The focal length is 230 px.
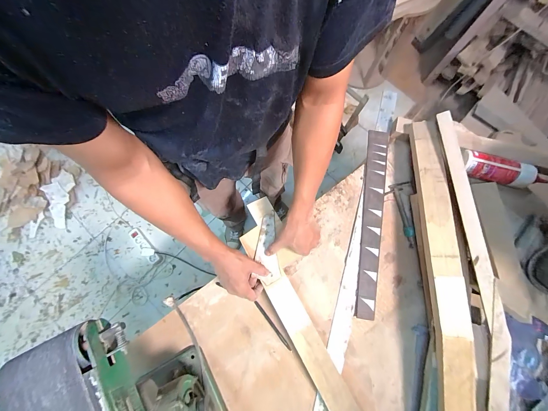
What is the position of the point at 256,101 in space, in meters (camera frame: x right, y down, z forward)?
(-0.022, -0.128, 0.285)

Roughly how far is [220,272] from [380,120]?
61.6 centimetres

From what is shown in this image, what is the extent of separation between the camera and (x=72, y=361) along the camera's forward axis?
11.60 inches

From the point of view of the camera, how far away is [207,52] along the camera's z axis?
8.41 inches

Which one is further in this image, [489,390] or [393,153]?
[393,153]

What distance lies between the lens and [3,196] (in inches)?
49.14

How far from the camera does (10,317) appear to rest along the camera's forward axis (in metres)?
1.124

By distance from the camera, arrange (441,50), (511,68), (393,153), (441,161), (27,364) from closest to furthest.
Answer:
(27,364) → (441,161) → (393,153) → (511,68) → (441,50)

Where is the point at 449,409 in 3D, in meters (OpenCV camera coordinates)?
(0.343, 0.398, 0.454)

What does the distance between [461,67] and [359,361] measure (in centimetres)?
148.2

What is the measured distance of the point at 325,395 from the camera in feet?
1.652

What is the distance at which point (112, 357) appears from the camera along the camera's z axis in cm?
33.1

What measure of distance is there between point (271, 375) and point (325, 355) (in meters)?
0.138

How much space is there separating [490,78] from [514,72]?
0.121m

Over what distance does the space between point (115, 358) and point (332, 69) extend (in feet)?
1.633

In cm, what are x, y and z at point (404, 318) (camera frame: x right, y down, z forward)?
(32.0, 27.8, 56.9)

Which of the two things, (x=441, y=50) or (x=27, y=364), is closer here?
(x=27, y=364)

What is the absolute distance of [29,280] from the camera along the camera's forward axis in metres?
1.180

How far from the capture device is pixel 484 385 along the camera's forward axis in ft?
1.516

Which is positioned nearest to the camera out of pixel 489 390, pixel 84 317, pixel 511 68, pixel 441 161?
pixel 489 390

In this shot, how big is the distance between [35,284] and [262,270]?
1.379 m

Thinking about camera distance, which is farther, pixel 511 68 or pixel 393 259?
pixel 511 68

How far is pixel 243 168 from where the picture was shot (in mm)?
516
